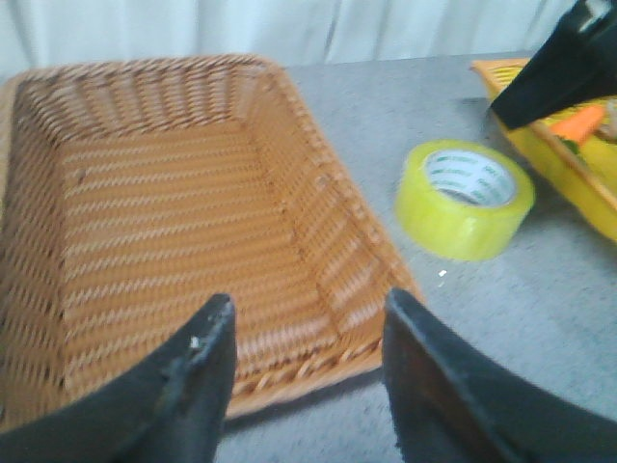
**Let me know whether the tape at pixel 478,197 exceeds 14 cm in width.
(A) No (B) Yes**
A

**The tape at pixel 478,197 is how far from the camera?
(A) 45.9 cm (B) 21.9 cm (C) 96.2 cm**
A

